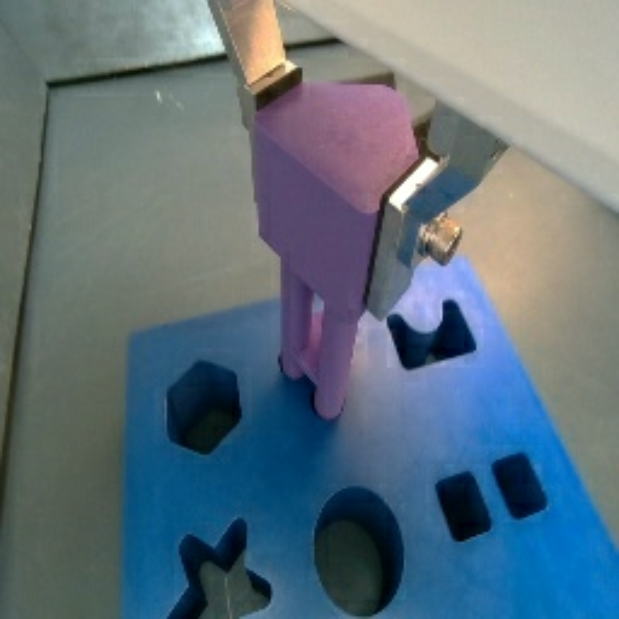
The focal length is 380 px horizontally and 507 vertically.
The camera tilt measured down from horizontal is 53 deg.
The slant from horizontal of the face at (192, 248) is 0 deg.
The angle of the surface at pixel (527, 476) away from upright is 7 deg.
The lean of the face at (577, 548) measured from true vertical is 90 deg.
